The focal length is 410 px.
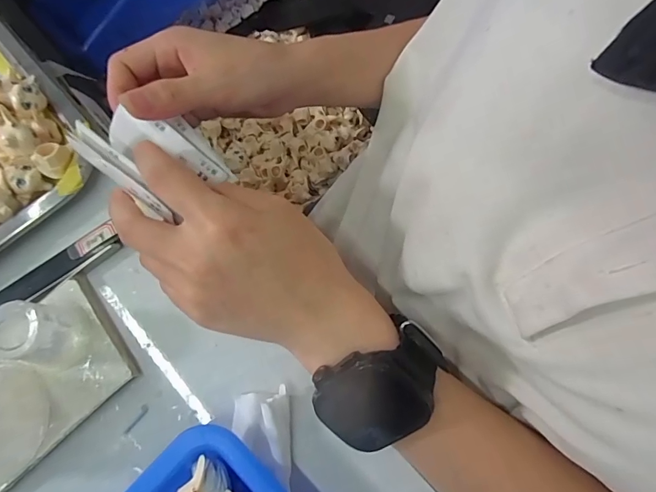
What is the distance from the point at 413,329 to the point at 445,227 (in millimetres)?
49

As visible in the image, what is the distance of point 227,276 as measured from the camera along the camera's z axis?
181 mm

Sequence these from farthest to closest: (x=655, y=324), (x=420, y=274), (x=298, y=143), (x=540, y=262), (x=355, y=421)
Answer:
(x=298, y=143), (x=420, y=274), (x=355, y=421), (x=540, y=262), (x=655, y=324)

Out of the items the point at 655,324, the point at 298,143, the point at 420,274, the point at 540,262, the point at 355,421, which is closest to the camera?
the point at 655,324

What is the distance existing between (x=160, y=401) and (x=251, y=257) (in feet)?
0.35

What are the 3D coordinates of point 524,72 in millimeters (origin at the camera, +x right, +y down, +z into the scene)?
(75, -67, 166)

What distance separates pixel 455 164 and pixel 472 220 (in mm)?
26

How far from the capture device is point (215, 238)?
0.581 feet

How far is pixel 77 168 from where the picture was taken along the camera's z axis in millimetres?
245

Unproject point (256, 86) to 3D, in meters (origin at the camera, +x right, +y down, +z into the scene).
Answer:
(-0.043, -0.093, 0.238)

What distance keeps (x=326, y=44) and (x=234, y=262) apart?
169 millimetres

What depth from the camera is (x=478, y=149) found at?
174 mm

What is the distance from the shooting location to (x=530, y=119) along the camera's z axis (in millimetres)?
159

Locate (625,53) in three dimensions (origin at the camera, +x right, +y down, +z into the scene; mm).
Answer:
(90, -59, 133)

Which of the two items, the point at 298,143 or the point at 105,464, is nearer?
the point at 105,464

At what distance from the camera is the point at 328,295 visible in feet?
0.64

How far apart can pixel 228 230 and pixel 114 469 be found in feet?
0.48

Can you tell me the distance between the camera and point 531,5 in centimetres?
17.2

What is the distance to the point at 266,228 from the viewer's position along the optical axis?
0.19 metres

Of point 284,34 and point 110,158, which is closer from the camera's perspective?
point 110,158

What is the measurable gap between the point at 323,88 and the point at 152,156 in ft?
0.45

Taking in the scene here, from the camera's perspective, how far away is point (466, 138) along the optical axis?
18.0 centimetres

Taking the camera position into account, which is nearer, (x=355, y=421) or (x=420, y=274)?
(x=355, y=421)
